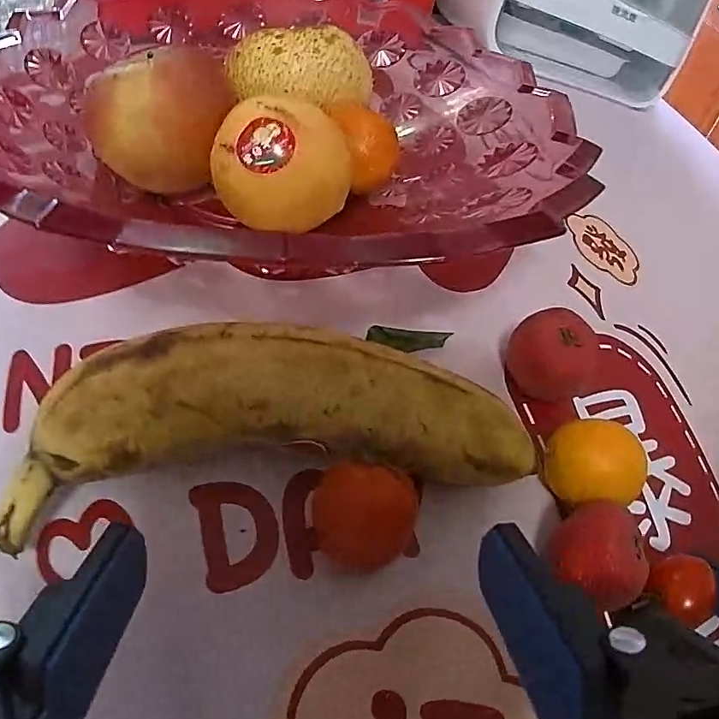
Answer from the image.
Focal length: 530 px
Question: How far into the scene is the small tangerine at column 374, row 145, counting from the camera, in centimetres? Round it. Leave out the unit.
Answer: 20

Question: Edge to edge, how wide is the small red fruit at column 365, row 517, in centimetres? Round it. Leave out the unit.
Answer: 3

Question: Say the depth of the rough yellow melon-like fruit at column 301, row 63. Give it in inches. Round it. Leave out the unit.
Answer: 8

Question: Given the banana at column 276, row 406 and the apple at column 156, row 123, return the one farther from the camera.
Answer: apple

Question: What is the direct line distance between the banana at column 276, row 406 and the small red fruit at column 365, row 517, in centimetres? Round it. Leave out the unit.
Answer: 4

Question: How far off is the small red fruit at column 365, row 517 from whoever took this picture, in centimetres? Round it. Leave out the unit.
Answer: 13

